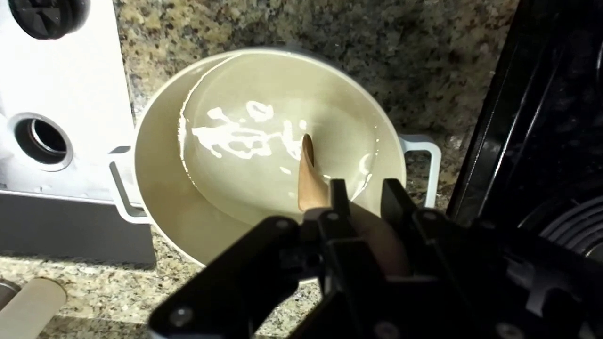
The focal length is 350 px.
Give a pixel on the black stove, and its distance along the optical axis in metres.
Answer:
(536, 156), 0.339 metres

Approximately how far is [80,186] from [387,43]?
23.72 inches

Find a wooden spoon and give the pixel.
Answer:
(312,188)

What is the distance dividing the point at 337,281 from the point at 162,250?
474mm

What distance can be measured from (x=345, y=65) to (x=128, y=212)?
264mm

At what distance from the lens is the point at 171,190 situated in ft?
1.190

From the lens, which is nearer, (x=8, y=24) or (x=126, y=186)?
(x=126, y=186)

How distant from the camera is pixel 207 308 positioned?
0.275 ft

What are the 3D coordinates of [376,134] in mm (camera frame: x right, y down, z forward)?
(77, -37, 363)

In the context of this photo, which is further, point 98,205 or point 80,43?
point 98,205

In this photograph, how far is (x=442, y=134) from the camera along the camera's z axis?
39.3 centimetres

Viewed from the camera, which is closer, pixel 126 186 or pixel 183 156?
pixel 126 186

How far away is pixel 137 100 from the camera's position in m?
0.391

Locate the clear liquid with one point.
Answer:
(264, 188)

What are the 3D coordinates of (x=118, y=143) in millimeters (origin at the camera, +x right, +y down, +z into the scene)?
(-320, -46, 596)

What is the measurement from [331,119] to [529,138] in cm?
19.3

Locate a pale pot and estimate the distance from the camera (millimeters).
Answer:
(158,183), 344 millimeters

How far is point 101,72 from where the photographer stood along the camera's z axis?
534 mm

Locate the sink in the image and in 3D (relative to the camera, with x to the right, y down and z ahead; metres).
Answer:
[94,79], at (-0.327, -0.142, 0.542)

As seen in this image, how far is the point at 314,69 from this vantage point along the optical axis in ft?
1.110

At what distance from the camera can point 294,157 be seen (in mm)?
404

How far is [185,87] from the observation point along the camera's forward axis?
1.038 ft

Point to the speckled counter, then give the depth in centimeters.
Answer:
[211, 24], 34.8 centimeters
